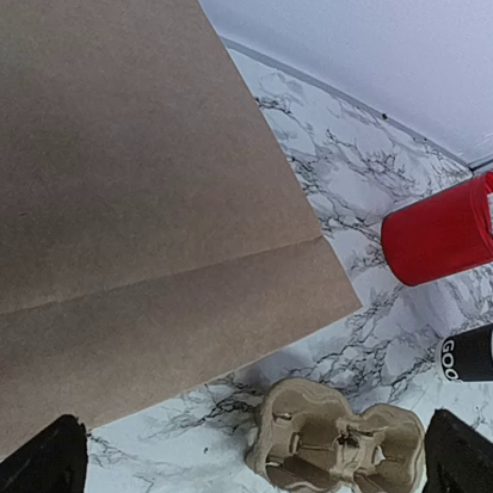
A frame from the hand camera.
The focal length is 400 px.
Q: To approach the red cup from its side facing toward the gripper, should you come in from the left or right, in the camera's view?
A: left
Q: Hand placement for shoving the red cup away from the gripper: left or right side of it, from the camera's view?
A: left
